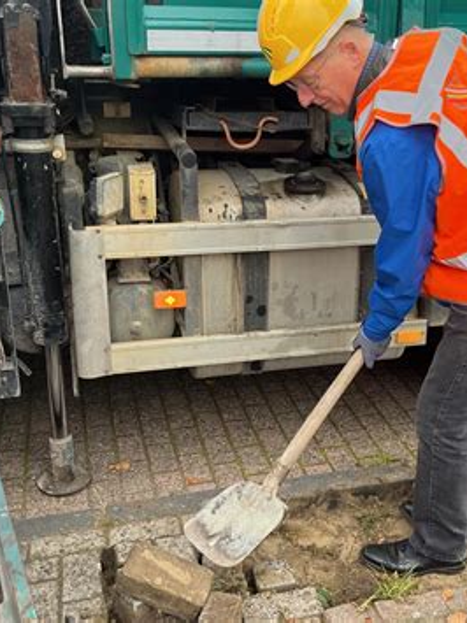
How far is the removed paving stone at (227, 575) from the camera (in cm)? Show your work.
Edges: (201, 558), (248, 590)
Actual size ≈ 18.3 cm
Apparent size = √((248 − 201)² + (590 − 558)²) = 57 px
Focal length ≈ 880 px
Depth = focal length × actual size / apparent size = 880 × 18.3 / 57 = 282.5 cm
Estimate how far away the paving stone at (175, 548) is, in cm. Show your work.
Edges: (154, 539), (199, 561)
Actual size ≈ 16.6 cm
Apparent size = √((199 − 154)² + (561 − 539)²) = 50 px
Depth = focal length × actual size / apparent size = 880 × 16.6 / 50 = 292.2 cm
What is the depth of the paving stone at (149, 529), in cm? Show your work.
Edges: (108, 535), (181, 525)
Actual size ≈ 25.7 cm
Apparent size = √((181 − 108)² + (535 − 525)²) = 74 px
Depth = focal length × actual size / apparent size = 880 × 25.7 / 74 = 305.6 cm
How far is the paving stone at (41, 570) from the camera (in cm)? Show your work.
Edges: (27, 569), (60, 569)
Actual size ≈ 10.9 cm
Apparent size = 60 − 27 = 33 px
Depth = focal length × actual size / apparent size = 880 × 10.9 / 33 = 290.7 cm
